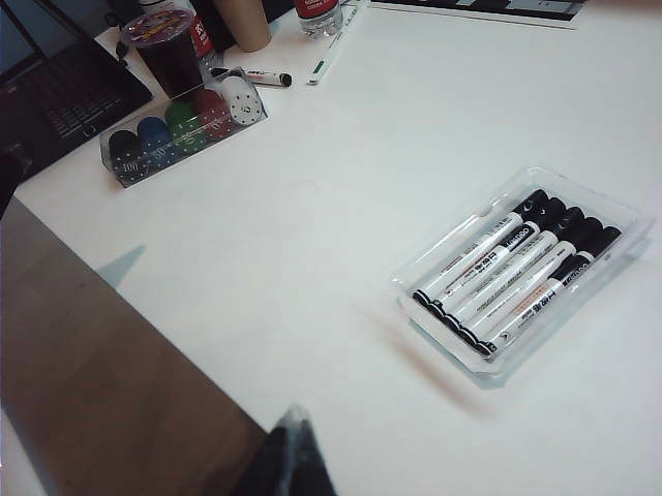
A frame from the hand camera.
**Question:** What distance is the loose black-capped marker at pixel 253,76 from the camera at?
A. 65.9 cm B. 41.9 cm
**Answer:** A. 65.9 cm

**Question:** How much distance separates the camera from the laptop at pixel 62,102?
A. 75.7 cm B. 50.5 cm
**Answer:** A. 75.7 cm

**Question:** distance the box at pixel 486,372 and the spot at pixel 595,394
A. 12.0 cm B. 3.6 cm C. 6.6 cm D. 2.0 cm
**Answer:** C. 6.6 cm

